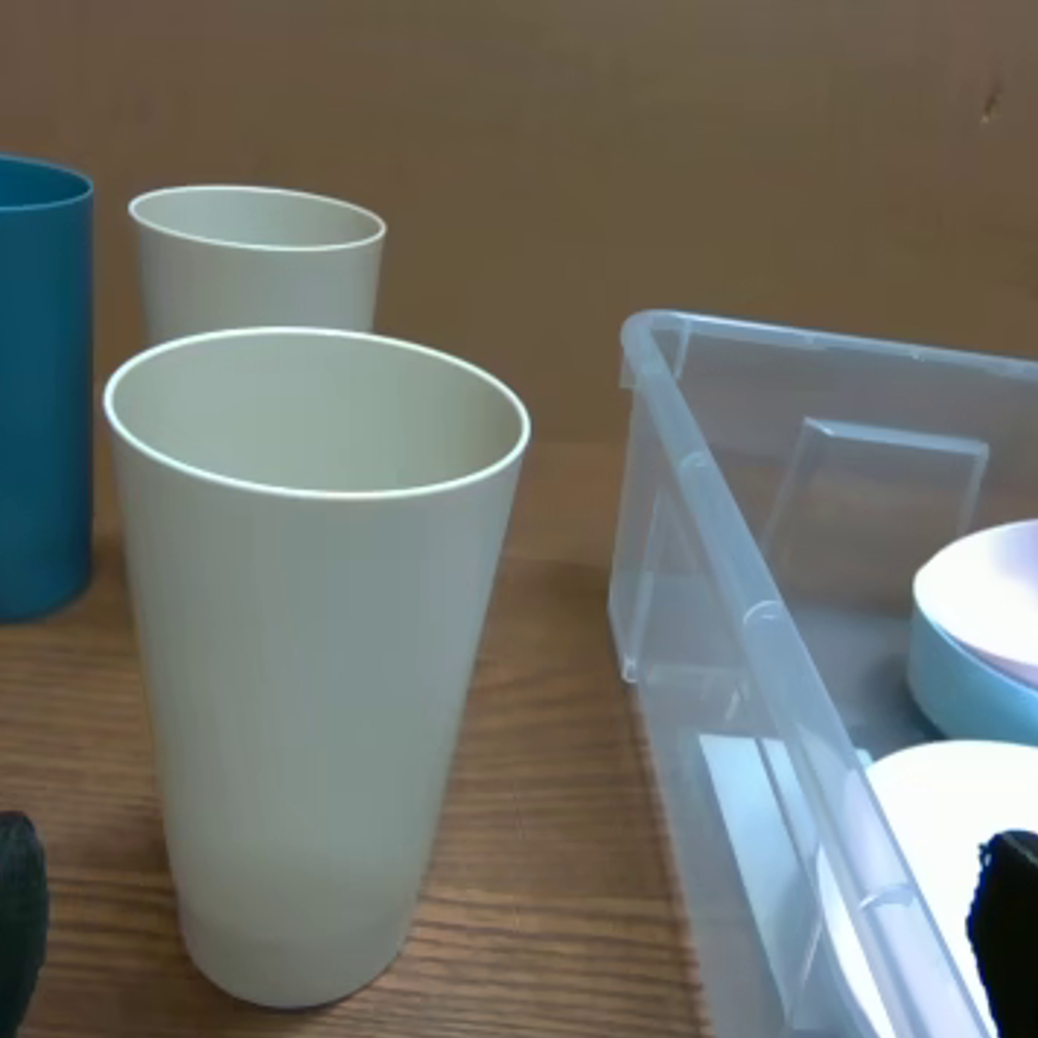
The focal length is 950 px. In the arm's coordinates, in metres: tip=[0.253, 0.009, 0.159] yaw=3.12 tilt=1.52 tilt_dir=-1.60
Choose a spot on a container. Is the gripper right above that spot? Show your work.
Container: pixel (747, 555)
Going straight down, the gripper lands: below the picture
Gap right in the picture ≈ 0.065 m
Gap up in the picture ≈ 0.140 m
Picture right, in the arm's axes = (cos(yaw), sin(yaw)) = (cos(3.12), sin(3.12)) = (-1.000, 0.022)
Picture up, in the arm's axes = (-sin(yaw), cos(yaw)) = (-0.022, -1.000)
Move = gap right × picture right + gap up × picture up = 0.065 × (-1.000, 0.022) + 0.140 × (-0.022, -1.000) = (-0.068, -0.139) m
New position = tip + move = (0.253, 0.009) + (-0.068, -0.139) = (0.185, -0.130) m
Distance to move = √((-0.068)² + (-0.139)²) = 0.155 m
Lined up (within 0.02 m)? 0.155 ≥ 0.02, so no
